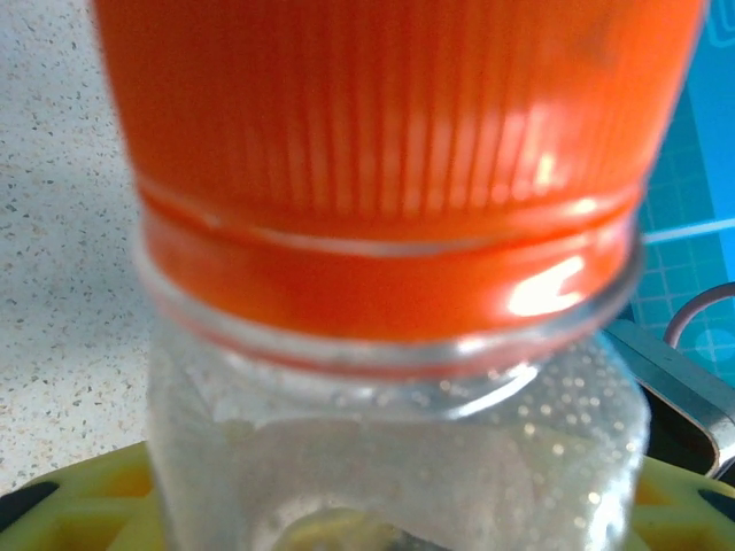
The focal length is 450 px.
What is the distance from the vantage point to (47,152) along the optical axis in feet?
0.86

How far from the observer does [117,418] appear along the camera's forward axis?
267 mm

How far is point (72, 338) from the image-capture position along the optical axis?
0.837 ft

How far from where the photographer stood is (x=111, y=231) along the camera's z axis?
11.37 inches

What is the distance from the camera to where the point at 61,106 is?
10.85 inches

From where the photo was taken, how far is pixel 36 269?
0.806 ft

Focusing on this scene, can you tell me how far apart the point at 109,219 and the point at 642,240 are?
0.60m

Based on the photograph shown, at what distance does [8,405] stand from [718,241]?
67.8 centimetres

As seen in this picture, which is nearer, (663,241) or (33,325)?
(33,325)

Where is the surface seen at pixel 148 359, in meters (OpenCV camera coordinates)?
(-0.144, 0.056, 0.293)

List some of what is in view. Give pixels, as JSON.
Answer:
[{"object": "orange cap", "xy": [379, 149]}]

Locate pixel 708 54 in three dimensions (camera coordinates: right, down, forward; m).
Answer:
(0.403, -0.261, 0.524)

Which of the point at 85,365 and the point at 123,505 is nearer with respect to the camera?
the point at 123,505

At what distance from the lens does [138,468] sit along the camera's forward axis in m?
0.07

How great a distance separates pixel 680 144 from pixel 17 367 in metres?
0.69

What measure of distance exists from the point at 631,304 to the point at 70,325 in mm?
619

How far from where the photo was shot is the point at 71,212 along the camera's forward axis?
0.27m

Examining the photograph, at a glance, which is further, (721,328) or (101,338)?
(721,328)
